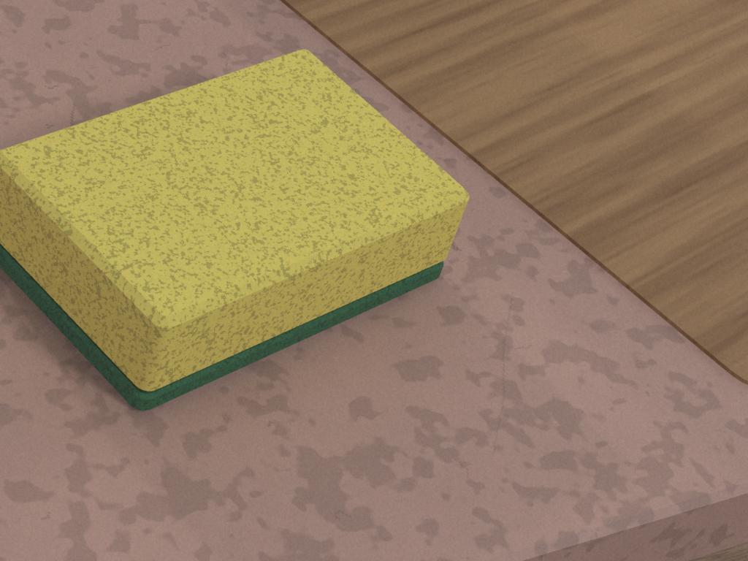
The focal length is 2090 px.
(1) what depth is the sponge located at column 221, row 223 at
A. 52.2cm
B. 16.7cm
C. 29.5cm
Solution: A
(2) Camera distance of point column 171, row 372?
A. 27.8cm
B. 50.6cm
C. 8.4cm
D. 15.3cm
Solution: B
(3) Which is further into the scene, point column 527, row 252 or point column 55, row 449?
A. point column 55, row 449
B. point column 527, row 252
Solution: B
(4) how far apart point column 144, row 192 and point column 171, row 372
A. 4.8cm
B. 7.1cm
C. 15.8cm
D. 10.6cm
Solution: A
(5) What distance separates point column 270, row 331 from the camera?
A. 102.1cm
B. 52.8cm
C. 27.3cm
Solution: B
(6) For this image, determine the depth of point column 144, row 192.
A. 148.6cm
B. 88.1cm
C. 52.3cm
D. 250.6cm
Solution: C
